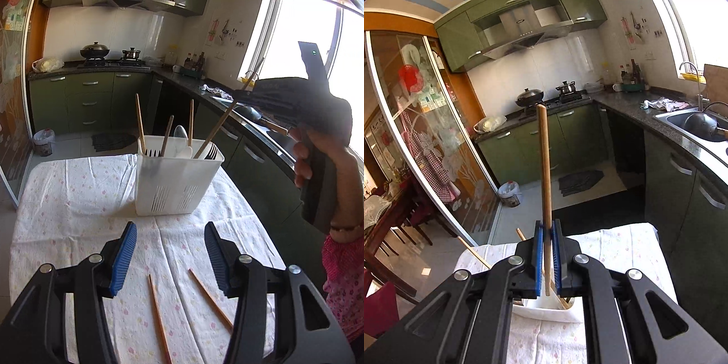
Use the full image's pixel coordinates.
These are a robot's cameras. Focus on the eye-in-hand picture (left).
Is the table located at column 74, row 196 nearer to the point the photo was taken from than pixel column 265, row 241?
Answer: yep
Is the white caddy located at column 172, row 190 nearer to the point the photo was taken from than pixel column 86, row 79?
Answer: yep
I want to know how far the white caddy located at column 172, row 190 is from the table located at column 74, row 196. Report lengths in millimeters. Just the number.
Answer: 227
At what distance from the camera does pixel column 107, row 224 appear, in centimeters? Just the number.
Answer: 31.5
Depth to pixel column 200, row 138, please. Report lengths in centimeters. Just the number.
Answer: 106.5
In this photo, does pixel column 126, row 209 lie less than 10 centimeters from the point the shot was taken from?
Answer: nope
